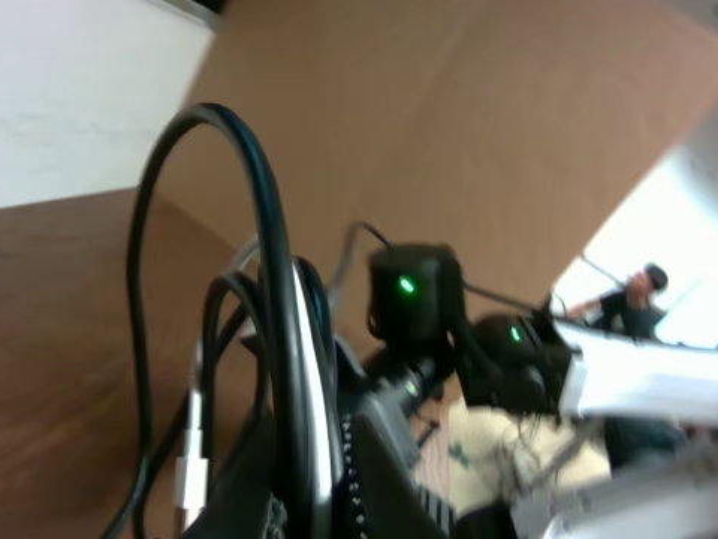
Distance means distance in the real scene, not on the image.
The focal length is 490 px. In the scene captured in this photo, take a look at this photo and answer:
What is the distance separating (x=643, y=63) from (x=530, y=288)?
16.39 inches

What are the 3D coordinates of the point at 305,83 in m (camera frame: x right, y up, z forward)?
(-0.103, 0.356, 0.923)

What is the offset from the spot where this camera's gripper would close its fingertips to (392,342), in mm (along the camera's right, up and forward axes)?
(34, -21, 275)

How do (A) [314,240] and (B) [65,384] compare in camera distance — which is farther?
(A) [314,240]

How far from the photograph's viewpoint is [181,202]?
104.0 cm

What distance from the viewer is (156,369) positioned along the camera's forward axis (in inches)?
23.89

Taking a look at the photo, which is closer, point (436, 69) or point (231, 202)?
point (436, 69)

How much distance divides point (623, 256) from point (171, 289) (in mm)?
3698

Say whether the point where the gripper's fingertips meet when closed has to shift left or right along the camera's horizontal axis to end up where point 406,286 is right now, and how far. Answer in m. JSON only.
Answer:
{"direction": "right", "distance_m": 0.042}

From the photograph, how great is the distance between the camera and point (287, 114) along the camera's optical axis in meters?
0.944

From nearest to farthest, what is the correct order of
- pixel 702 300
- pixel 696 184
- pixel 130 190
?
pixel 130 190, pixel 702 300, pixel 696 184

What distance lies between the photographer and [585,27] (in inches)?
32.44

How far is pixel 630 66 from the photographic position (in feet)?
2.725

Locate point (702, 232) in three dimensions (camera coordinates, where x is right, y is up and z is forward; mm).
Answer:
(2390, 256, 3590)

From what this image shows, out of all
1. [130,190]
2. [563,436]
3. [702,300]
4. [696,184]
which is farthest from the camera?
[696,184]

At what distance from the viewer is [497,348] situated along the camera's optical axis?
0.368 m

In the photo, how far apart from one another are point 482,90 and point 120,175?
70.3 cm

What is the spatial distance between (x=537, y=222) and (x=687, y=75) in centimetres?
31.7

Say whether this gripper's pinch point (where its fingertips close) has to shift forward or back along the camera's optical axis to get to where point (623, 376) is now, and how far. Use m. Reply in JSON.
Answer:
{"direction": "forward", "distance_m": 0.279}

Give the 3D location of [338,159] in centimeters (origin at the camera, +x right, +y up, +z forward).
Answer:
(-4.1, 21.4, 95.0)

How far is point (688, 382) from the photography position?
37.8 centimetres

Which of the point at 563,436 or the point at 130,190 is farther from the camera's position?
the point at 563,436

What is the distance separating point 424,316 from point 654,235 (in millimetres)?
3895

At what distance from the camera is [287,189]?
0.984 metres

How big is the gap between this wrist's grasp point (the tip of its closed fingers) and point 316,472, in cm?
2.3

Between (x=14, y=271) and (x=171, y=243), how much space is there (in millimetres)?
324

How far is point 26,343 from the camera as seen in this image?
0.514 m
